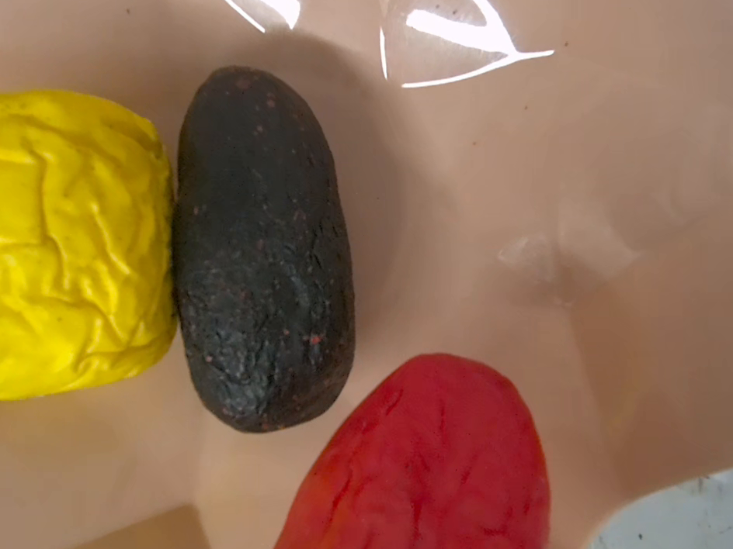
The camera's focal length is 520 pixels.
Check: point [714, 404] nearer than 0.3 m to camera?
yes
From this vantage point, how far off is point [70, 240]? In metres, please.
0.113 m
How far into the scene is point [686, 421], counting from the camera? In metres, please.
0.115 m
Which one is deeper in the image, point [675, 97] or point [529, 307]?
point [529, 307]
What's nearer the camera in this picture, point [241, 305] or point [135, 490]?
point [241, 305]
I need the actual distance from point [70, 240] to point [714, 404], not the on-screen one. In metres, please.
0.143 m
